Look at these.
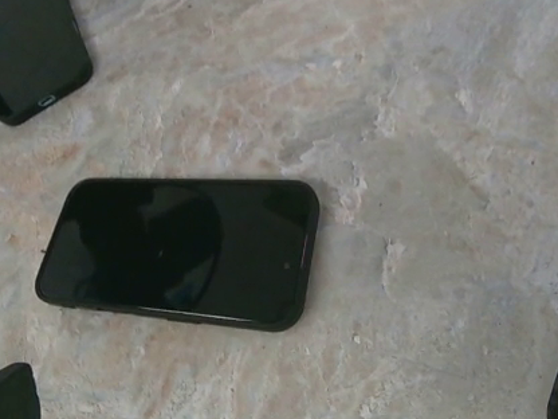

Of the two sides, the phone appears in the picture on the left.
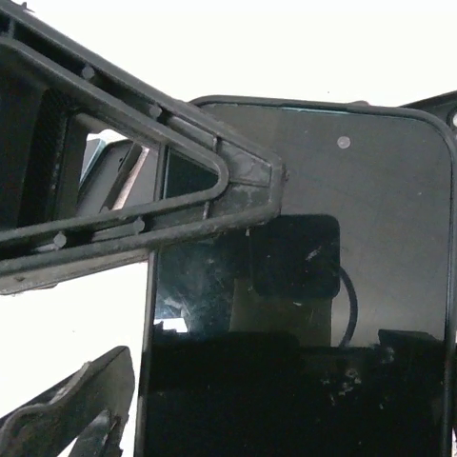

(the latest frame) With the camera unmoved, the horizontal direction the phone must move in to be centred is left.
